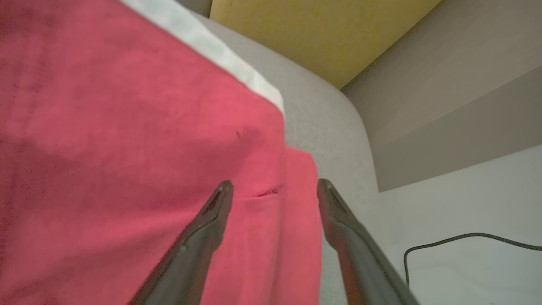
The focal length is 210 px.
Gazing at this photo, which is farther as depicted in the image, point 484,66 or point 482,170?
point 482,170

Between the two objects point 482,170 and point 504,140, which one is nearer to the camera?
point 504,140

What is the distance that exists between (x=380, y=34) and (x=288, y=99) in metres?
0.214

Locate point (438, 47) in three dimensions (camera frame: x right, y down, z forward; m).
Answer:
(0.253, -0.185, 0.304)

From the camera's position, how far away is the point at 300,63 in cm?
39.2

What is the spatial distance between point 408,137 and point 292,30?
259 mm

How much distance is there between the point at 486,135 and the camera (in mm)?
327

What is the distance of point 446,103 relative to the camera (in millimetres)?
285

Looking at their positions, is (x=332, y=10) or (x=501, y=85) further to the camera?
(x=332, y=10)

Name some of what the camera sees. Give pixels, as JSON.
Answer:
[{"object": "garment", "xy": [127, 127]}]

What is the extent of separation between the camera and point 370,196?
0.294m

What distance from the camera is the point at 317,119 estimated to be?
293 mm

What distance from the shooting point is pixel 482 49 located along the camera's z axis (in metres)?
0.252

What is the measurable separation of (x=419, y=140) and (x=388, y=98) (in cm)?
9.2

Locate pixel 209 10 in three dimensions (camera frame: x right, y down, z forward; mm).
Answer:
(-119, -308, 396)

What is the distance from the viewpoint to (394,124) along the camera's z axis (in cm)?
35.8

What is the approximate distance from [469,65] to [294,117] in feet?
0.806

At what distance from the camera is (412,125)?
12.94 inches
